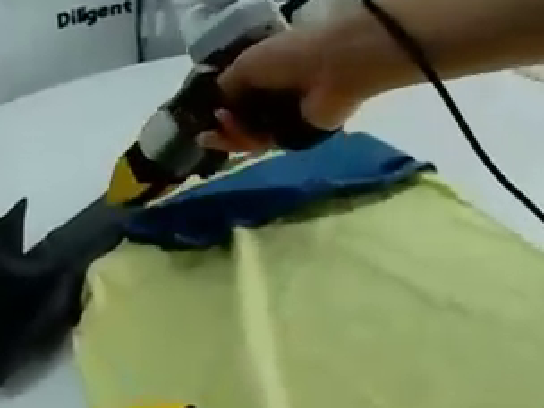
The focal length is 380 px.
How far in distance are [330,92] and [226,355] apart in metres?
0.16

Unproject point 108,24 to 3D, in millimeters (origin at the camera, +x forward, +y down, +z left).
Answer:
(2232, -1222, 1189)

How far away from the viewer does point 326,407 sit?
0.17m

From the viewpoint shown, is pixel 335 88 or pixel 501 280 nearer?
pixel 335 88

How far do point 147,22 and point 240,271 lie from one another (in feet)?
6.57

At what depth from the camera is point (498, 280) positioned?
23.6 cm

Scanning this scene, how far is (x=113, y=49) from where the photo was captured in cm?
233.1

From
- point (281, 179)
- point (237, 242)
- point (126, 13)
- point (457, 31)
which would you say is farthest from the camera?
point (126, 13)

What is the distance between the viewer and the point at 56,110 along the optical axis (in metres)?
0.68

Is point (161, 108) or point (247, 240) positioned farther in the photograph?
point (247, 240)

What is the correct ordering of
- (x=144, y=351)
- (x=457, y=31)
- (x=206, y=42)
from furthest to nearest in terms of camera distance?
1. (x=206, y=42)
2. (x=144, y=351)
3. (x=457, y=31)

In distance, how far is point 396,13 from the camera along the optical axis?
178 mm

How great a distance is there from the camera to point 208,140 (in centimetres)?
24.1

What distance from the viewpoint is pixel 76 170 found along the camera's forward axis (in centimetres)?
42.0

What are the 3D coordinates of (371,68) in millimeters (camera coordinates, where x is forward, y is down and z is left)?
(193, -75, -51)

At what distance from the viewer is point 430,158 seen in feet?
1.36

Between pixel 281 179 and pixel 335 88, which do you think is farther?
pixel 281 179

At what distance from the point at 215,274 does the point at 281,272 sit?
0.04 metres

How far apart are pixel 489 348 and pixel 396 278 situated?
80 millimetres

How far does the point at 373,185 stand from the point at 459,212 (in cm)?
8.4

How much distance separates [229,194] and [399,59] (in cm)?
19.4

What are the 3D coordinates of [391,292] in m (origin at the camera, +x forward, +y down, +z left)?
(0.234, 0.058, -0.077)

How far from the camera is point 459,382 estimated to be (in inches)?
6.73
